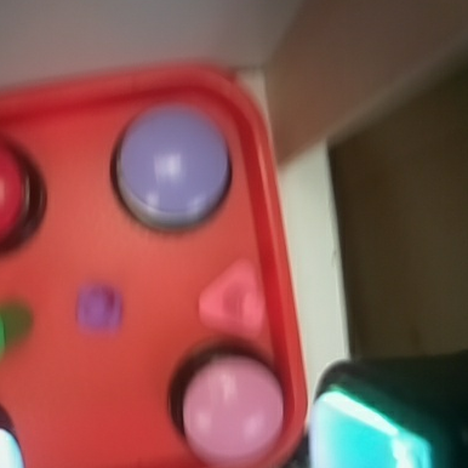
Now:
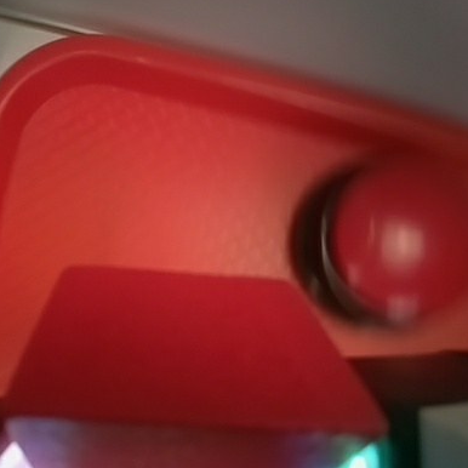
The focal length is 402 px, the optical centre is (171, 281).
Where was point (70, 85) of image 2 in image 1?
out of view
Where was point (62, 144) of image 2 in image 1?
out of view
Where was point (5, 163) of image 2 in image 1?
out of view
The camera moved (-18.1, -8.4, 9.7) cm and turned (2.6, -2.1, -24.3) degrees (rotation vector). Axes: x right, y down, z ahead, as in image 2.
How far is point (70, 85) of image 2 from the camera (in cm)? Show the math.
Same point in image 1: out of view, so can't triangulate
Estimated depth ≈ 17.6 cm
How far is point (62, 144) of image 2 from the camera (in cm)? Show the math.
Same point in image 1: out of view, so can't triangulate
Estimated depth ≈ 18.0 cm
